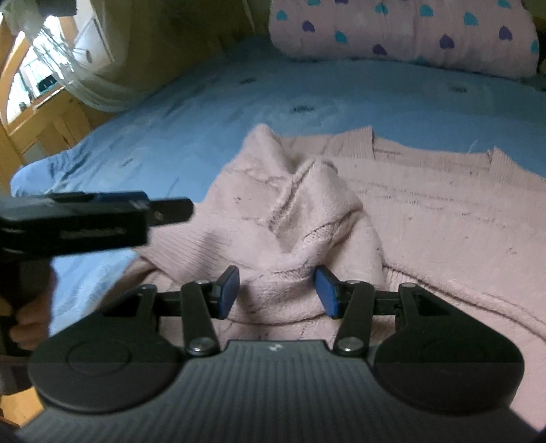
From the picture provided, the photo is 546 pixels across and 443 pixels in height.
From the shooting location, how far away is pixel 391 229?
0.193 meters

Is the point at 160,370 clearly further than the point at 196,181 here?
No

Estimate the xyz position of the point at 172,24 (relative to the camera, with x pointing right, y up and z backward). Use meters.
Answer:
(-0.482, 0.873, -0.854)

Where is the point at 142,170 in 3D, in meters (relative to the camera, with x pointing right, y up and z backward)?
(-0.272, 0.089, -0.459)

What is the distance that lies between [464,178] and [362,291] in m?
0.202

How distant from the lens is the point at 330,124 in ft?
1.234

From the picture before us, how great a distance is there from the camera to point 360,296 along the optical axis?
83 mm

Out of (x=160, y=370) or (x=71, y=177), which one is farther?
(x=71, y=177)

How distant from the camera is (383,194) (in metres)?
0.220

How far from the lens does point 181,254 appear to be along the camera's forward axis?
0.571ft

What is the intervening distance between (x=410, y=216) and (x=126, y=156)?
638 mm

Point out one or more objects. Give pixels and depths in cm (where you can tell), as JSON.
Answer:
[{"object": "pink knitted sweater", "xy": [443, 222], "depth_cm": 18.1}, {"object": "bunched hump", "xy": [307, 211]}]

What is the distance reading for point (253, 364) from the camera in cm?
5.1

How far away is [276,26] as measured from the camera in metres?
0.656

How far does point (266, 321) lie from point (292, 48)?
82.1 cm

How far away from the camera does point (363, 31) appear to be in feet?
1.725

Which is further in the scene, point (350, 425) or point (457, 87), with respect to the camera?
point (457, 87)

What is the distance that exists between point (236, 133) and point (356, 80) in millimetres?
314
